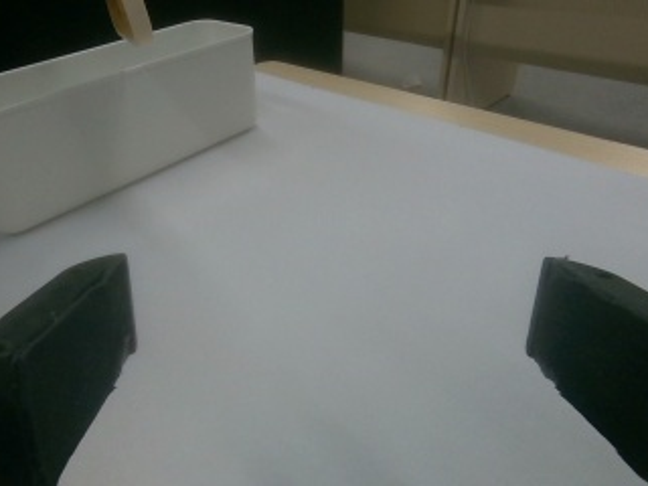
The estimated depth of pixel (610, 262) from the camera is 28.5 cm.
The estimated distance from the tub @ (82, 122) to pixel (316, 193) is 18.9 cm.
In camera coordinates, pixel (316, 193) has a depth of 35.7 cm.
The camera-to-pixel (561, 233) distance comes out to 30.8 cm.
